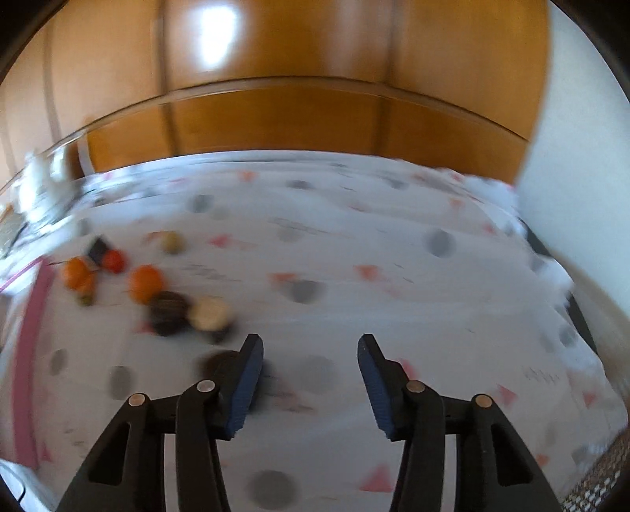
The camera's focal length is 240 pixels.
1. Tell me the distance from the camera to the fruits near column 145, row 284. Report lengths in mm.
185 mm
2. Tell me the distance from the camera to the point at column 258, row 141. Report lengths in mm.
385 mm
3. Tell me the distance from the camera to the point at column 284, row 157. Report lengths in mm.
386 mm
